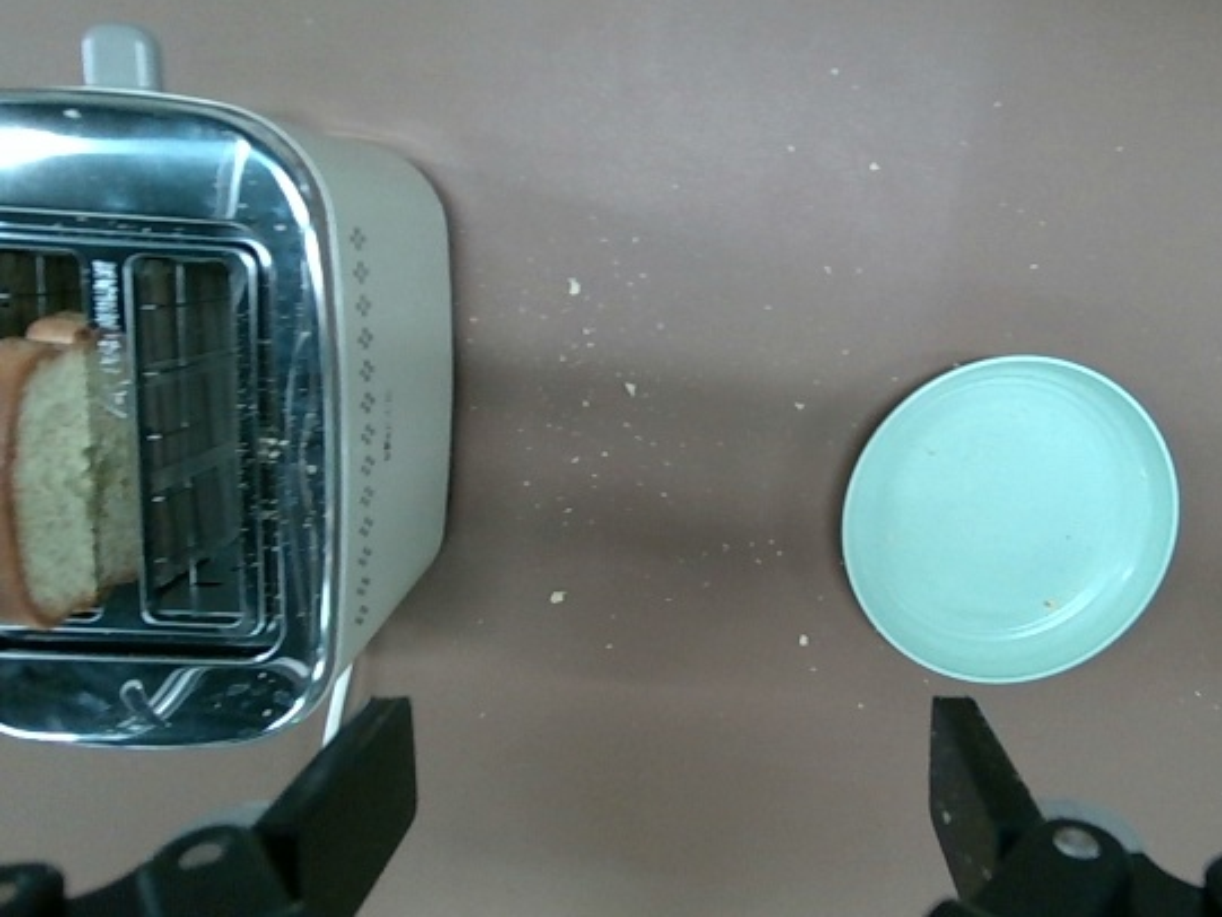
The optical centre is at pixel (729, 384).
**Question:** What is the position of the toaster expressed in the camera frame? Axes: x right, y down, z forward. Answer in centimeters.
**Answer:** [-16.9, -4.3, 30.9]

